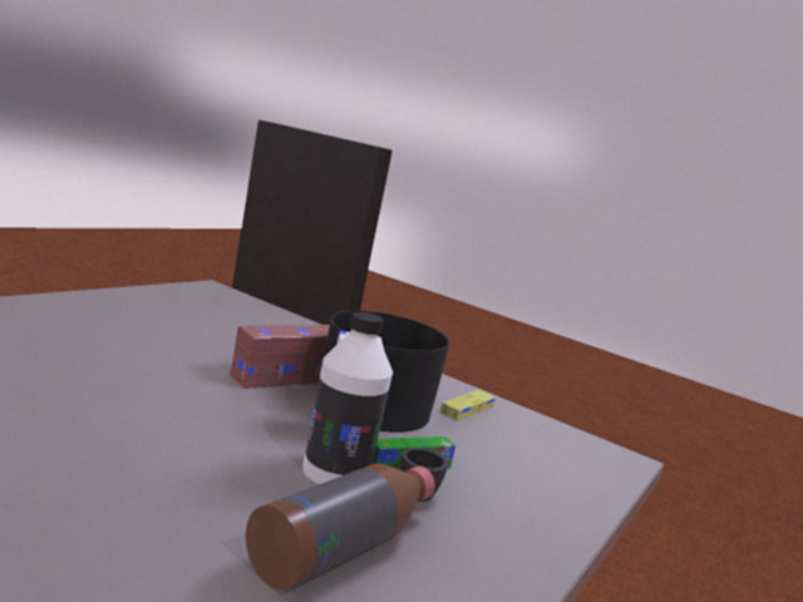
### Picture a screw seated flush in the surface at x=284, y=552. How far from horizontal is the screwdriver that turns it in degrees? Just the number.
0

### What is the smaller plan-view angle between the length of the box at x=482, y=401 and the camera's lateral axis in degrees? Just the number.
53

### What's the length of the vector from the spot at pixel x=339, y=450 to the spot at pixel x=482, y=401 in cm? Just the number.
32.8

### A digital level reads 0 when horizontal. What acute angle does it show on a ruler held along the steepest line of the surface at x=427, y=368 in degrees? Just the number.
89

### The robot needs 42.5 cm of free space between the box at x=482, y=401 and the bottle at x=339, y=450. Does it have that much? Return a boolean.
false

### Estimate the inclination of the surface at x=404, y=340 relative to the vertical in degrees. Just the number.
1

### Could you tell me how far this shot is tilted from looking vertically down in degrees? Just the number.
77

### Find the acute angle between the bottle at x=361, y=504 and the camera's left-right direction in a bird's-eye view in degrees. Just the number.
51

